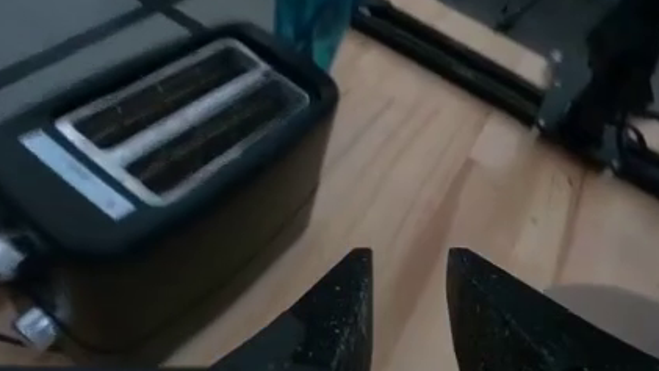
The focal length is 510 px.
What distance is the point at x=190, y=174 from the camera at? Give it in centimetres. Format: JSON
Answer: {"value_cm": 30.1}
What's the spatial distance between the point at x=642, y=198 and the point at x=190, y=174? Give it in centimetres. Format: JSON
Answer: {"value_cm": 58.7}
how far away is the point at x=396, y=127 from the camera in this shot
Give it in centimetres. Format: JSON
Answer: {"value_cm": 60.7}
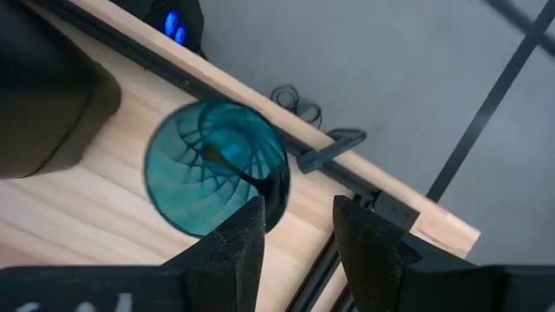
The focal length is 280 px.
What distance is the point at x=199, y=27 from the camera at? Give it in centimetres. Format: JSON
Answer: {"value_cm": 104.8}
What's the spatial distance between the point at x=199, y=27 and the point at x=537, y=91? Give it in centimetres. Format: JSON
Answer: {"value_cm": 158.4}
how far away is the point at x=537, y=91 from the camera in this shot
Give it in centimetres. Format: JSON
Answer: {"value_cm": 133.6}
